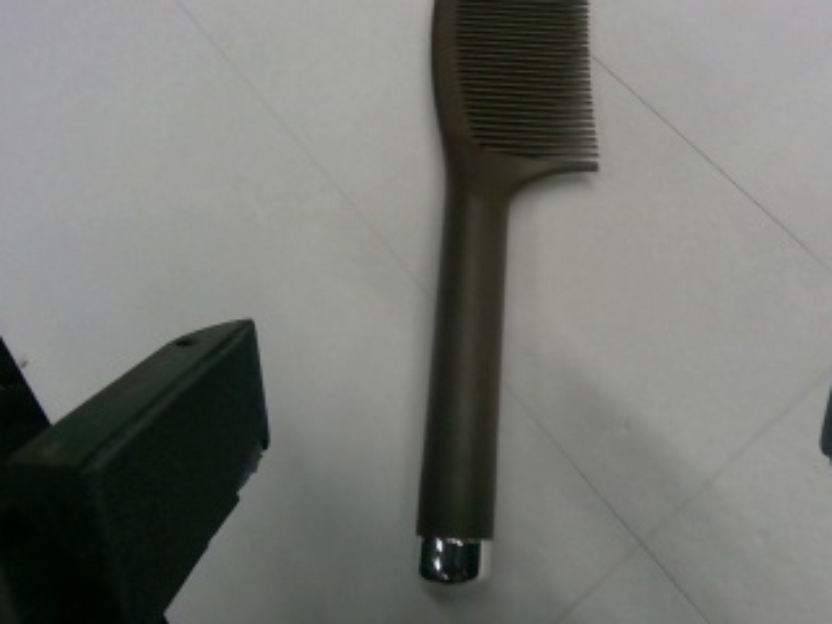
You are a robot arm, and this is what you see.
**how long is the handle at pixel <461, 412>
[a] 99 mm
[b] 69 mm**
a

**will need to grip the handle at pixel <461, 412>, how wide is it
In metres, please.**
0.017 m.

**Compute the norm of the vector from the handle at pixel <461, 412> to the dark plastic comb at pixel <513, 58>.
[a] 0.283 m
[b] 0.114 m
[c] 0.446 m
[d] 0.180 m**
b

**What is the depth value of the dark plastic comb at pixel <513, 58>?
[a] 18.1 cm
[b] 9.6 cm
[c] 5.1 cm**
a

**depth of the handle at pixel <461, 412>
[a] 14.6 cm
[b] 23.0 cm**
a

